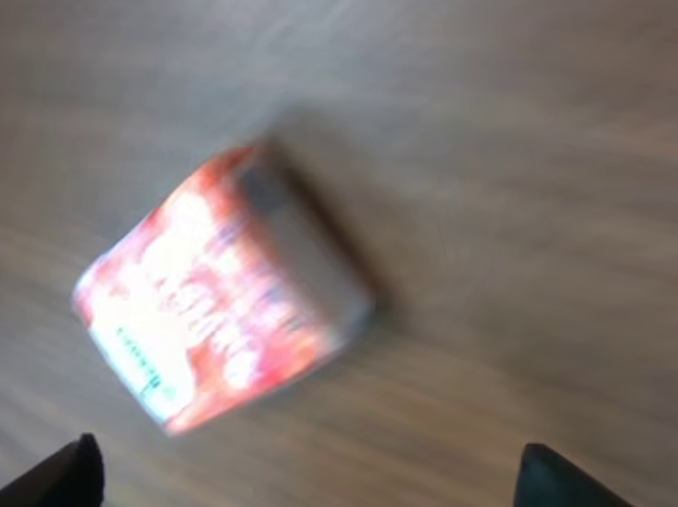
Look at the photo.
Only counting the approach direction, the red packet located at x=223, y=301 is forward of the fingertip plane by 6.5 centimetres.
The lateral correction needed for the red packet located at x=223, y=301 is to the left.
